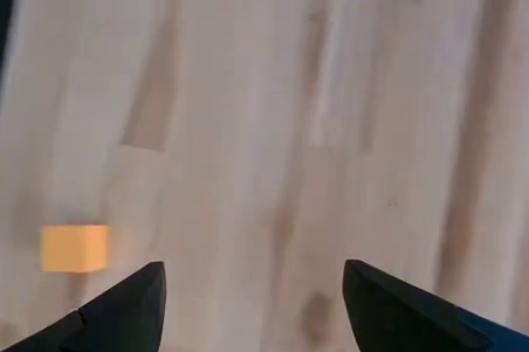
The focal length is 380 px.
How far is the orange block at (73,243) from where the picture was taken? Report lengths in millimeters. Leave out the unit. 233
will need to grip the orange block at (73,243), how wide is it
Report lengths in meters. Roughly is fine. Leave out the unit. 0.03
